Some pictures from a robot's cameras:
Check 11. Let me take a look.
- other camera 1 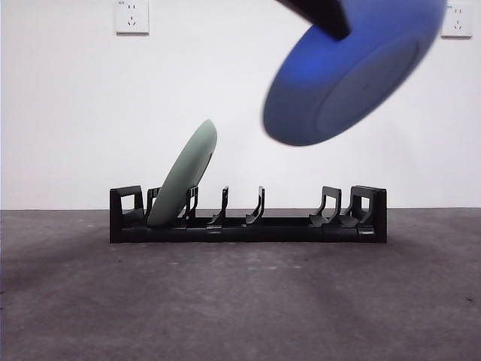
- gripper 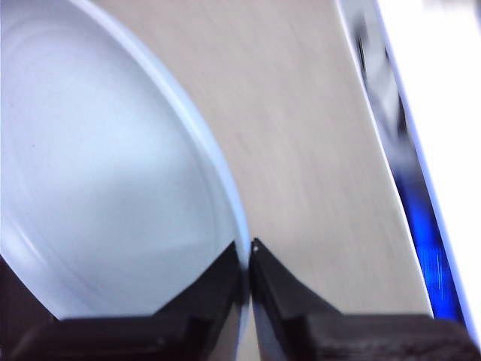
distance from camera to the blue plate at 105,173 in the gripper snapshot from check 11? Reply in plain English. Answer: Its depth is about 6.0 inches.
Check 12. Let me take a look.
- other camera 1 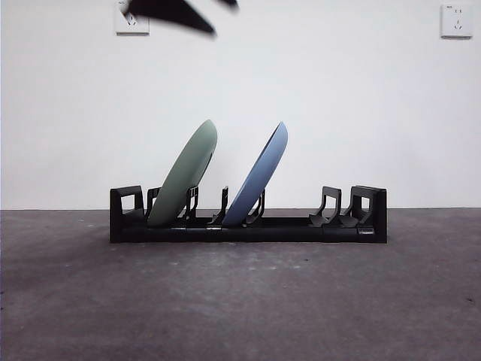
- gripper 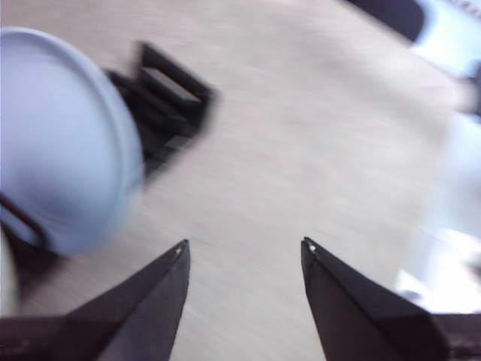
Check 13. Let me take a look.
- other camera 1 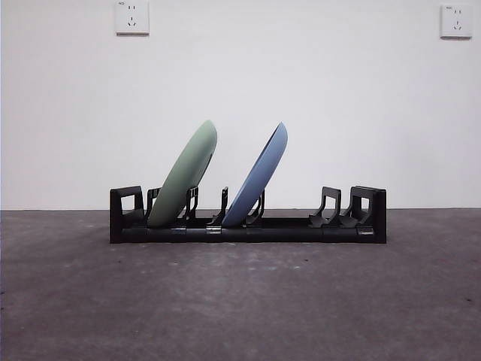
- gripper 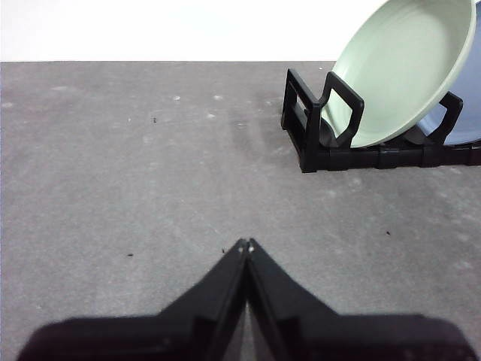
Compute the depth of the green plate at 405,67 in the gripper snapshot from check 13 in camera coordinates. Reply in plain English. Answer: Roughly 14.9 inches.
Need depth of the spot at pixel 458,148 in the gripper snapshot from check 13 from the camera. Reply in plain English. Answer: Maybe 15.3 inches.
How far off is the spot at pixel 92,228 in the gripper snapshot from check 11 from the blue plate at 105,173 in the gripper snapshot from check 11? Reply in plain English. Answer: ~1.3 inches
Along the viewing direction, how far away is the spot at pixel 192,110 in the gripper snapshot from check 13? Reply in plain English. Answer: 19.3 inches from the camera.
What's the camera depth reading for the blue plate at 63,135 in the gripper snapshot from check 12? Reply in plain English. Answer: About 11.6 inches.
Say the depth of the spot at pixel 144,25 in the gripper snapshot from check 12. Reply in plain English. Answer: The camera is 21.7 inches from the spot at pixel 144,25 in the gripper snapshot from check 12.
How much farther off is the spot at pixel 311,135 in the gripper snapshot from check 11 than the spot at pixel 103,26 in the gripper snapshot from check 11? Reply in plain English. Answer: It's 8.8 inches farther away.
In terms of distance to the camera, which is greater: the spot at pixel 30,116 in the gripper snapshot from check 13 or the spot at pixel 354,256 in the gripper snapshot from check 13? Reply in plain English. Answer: The spot at pixel 30,116 in the gripper snapshot from check 13 is further away.
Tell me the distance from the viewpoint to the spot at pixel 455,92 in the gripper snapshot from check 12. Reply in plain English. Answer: Looks like 27.6 inches.
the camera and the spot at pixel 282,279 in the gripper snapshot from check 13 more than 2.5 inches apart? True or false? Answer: true
